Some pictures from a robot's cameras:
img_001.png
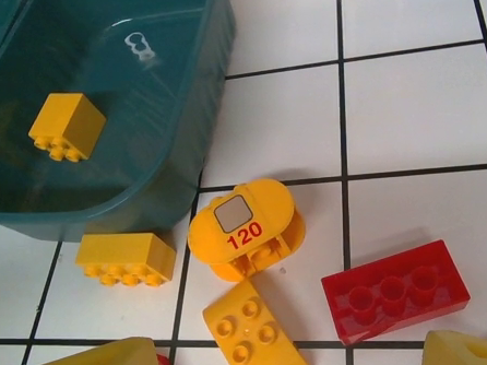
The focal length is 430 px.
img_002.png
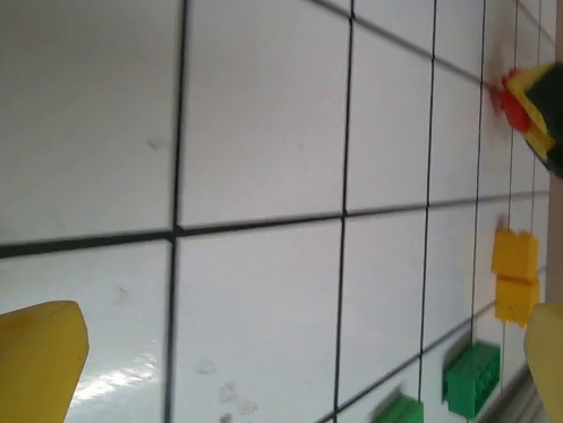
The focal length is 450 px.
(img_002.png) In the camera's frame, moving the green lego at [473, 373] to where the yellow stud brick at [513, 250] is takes 6.8cm right, 7.4cm up and 8.3cm forward.
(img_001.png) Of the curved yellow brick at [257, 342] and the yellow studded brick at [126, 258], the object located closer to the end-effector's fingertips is the curved yellow brick.
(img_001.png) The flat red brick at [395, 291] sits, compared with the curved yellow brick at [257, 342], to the right in the photo.
